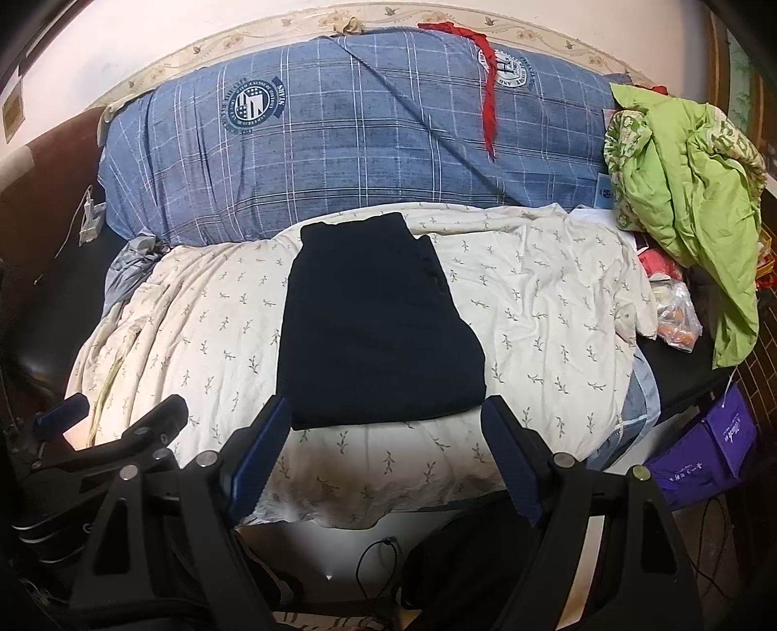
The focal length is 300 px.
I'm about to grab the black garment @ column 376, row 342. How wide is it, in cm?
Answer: 20.5
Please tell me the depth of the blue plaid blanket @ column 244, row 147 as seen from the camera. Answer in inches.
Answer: 20.5
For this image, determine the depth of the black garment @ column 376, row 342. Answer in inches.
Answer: 12.3
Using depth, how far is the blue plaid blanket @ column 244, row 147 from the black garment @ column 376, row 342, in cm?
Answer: 53.9
